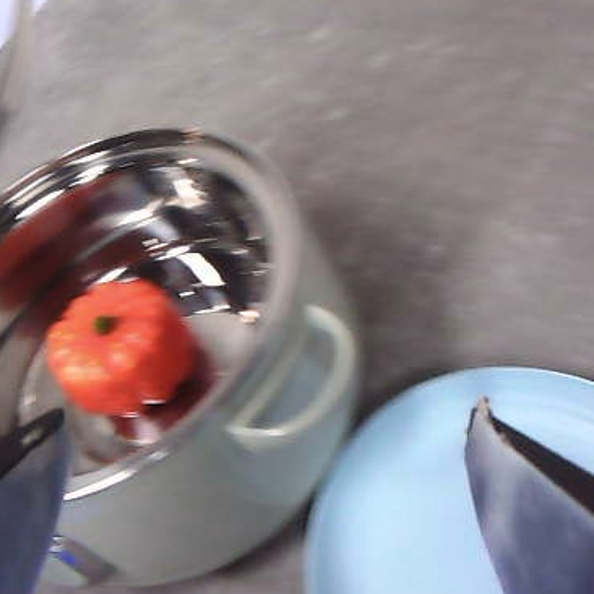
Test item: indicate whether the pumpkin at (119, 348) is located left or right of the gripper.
Left
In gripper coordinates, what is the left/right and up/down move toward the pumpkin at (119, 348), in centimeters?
7.9 centimeters left, then 9.8 centimeters down
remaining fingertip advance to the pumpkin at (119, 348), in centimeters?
Approximately 23.4 centimeters
